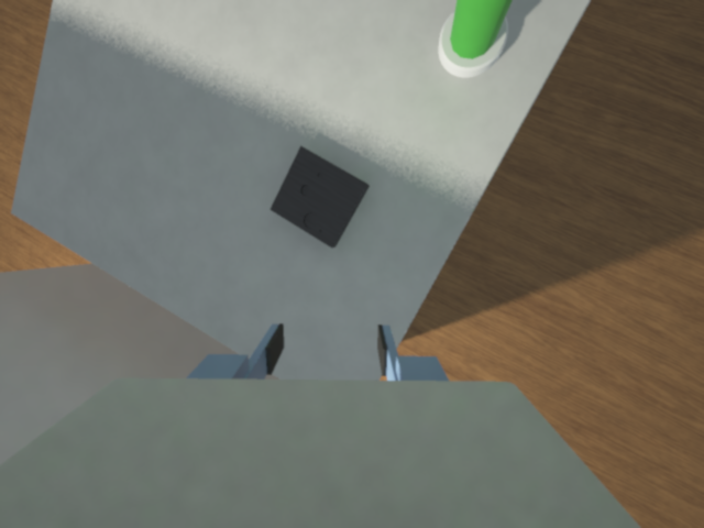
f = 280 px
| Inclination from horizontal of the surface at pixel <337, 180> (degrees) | 0 |
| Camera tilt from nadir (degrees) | 14 |
